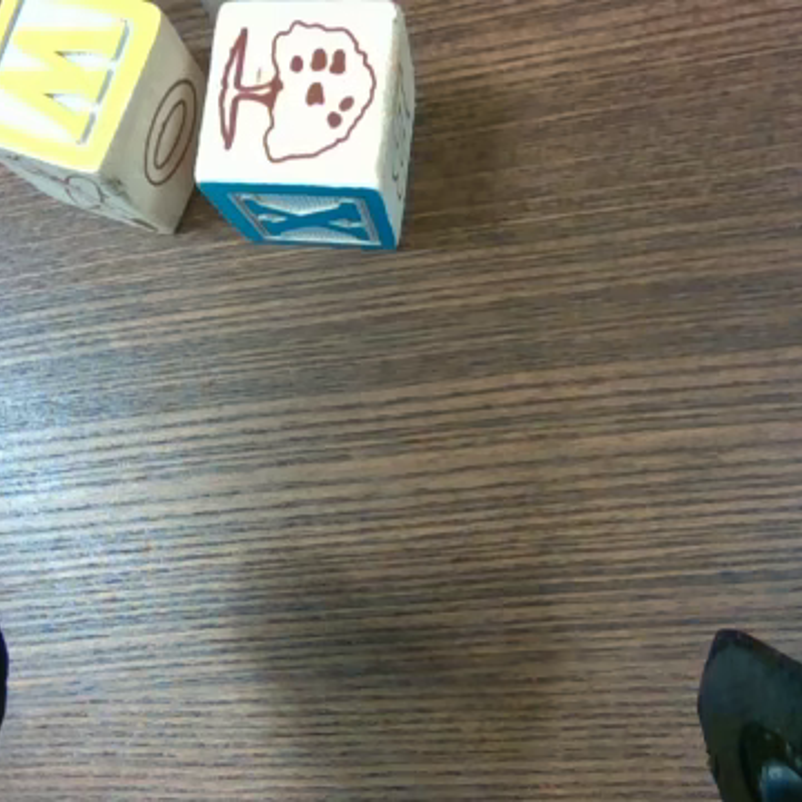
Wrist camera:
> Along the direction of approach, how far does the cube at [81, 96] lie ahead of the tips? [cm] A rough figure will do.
Roughly 6 cm ahead of the tips.
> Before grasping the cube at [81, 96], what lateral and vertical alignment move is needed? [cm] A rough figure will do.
Translate 5 cm left and 7 cm up.
